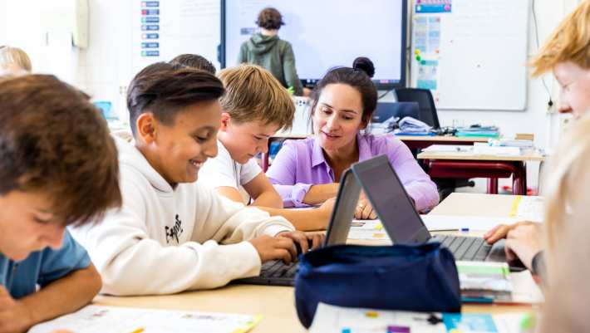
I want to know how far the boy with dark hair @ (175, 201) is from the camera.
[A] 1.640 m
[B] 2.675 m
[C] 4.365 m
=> B
